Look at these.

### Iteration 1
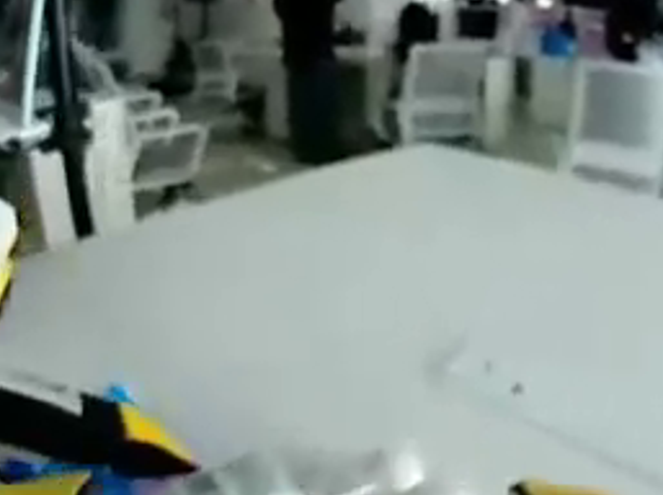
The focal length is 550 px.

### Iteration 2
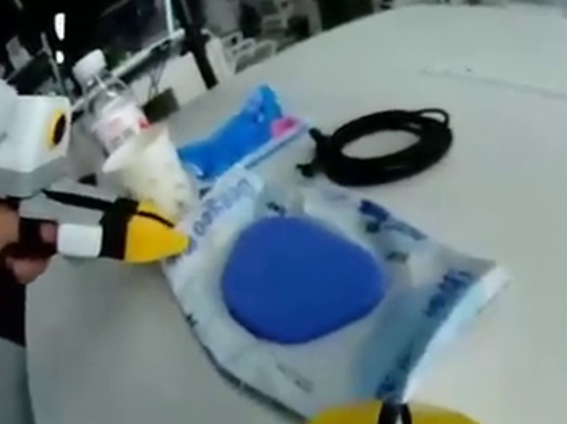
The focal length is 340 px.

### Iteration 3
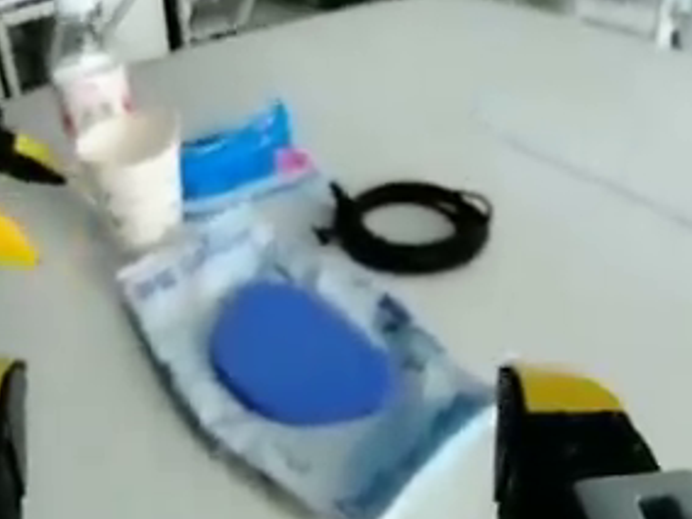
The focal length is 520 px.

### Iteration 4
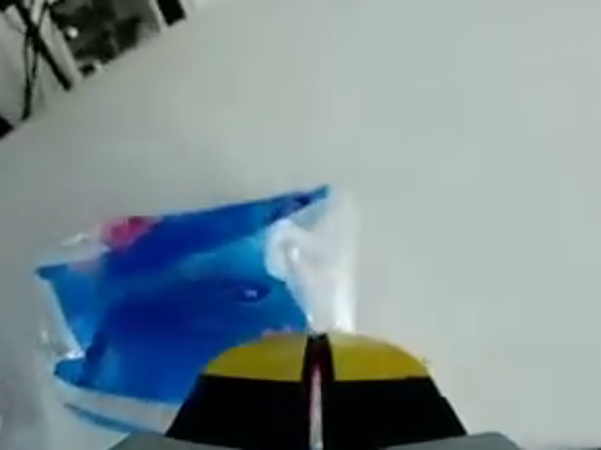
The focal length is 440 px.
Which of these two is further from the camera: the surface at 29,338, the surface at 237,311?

the surface at 29,338

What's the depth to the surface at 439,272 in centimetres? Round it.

18 centimetres

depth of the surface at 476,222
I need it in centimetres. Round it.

19 centimetres

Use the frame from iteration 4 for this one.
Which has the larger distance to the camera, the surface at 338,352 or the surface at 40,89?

the surface at 40,89

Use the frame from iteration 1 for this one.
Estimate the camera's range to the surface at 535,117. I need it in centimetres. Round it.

447 centimetres

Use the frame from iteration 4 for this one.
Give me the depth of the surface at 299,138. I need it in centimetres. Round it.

26 centimetres

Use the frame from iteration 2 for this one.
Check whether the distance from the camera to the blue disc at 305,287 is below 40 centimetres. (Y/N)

Y

